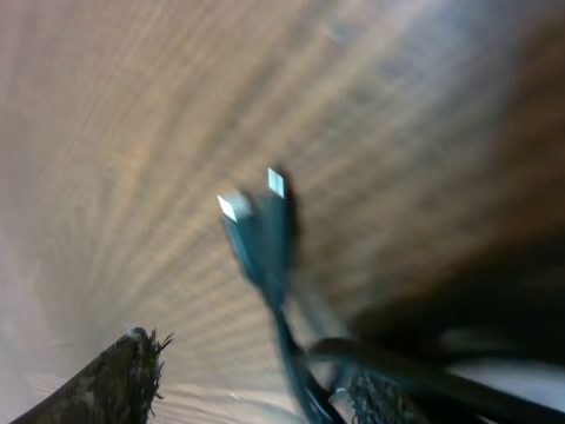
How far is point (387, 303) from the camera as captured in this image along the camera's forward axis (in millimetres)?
109

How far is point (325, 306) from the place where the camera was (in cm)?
12.4

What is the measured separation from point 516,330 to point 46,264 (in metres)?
0.323

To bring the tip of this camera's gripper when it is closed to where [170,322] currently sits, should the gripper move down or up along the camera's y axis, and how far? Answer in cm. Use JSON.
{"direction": "down", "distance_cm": 2.3}

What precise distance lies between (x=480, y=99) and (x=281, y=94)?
0.050 m

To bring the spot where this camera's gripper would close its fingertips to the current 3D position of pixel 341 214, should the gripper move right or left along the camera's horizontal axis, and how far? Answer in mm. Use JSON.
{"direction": "right", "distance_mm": 23}

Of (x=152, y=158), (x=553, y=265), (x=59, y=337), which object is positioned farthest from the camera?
(x=59, y=337)

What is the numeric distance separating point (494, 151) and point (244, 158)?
71 millimetres

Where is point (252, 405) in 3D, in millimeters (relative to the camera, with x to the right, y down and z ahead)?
(-14, 88, 173)

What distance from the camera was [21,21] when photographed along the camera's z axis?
0.186 meters

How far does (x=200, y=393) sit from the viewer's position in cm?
20.2

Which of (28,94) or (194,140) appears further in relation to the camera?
(28,94)

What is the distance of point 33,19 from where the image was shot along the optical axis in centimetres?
17.8

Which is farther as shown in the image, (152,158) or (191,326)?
(191,326)

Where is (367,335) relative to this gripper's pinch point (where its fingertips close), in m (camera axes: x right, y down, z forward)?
(0.032, 0.003, 0.023)

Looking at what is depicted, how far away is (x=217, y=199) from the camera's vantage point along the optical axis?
0.139 m

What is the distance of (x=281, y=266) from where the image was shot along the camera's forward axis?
126 millimetres

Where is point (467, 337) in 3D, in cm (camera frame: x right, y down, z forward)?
(4.6, 3.1, 9.8)

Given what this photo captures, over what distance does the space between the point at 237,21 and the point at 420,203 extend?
7.0cm

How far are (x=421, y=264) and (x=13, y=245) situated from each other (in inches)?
15.22

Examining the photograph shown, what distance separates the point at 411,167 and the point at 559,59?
33mm

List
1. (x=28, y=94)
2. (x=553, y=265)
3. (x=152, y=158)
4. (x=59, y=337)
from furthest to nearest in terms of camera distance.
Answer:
(x=59, y=337) → (x=28, y=94) → (x=152, y=158) → (x=553, y=265)

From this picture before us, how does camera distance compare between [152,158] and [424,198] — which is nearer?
[424,198]

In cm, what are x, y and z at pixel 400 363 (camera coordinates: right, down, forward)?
(2.3, 3.0, 7.7)

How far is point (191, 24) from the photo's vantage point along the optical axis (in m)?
0.117

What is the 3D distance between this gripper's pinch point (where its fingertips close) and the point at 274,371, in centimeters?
6.6

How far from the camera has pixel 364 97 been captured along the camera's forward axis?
0.303 ft
